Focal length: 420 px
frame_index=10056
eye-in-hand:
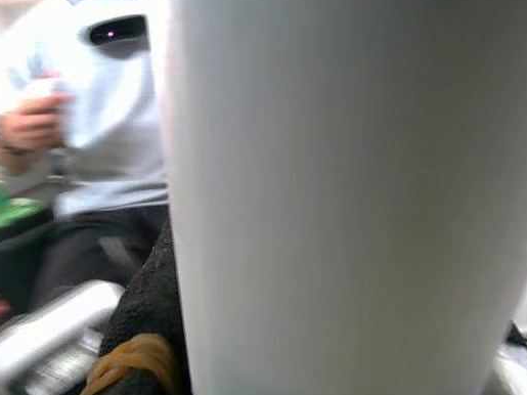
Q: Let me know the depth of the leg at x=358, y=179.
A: 5 centimetres.
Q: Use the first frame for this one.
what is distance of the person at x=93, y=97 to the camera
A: 84 centimetres.
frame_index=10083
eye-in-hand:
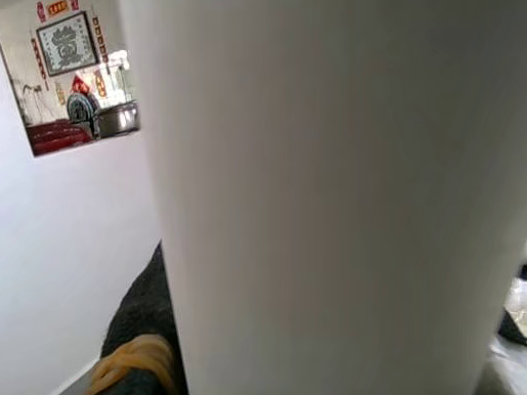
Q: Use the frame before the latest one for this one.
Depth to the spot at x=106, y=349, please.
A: 7 centimetres.
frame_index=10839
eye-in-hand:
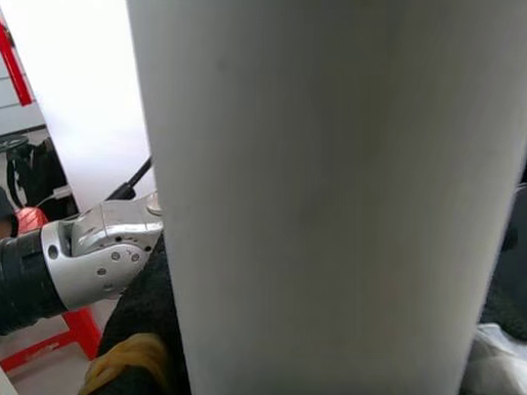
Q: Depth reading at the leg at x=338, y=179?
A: 5 centimetres.
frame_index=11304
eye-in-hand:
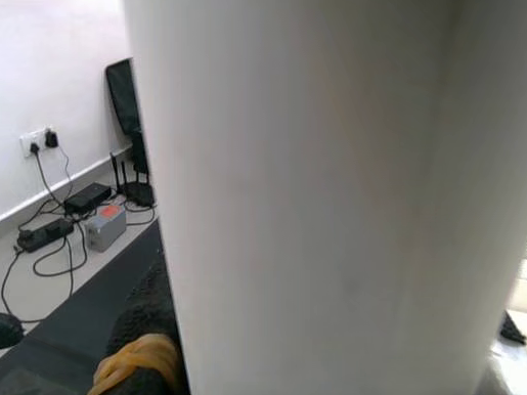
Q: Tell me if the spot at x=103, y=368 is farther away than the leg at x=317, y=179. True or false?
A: True.
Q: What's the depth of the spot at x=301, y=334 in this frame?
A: 6 centimetres.
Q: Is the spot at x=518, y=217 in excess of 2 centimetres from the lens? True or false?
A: True.
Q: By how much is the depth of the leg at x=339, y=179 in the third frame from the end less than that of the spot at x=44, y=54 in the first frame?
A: 79 centimetres.
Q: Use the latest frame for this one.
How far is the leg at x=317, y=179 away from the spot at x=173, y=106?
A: 2 centimetres.
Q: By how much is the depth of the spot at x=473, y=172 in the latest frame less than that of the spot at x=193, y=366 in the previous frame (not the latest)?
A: 2 centimetres.
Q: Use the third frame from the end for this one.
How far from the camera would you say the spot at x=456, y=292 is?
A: 6 centimetres.
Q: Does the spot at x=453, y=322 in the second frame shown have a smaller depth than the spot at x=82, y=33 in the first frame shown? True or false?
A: True.
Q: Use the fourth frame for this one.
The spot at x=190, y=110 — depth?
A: 5 centimetres.
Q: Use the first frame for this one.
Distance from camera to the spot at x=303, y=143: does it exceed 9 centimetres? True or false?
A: False.
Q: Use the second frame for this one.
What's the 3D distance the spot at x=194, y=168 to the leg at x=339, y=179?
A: 2 centimetres.
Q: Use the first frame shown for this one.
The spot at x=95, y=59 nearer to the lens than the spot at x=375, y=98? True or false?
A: False.
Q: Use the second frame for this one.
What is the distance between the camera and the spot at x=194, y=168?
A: 5 centimetres.
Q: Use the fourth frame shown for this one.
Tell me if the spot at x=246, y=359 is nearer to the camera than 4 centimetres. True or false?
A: False.
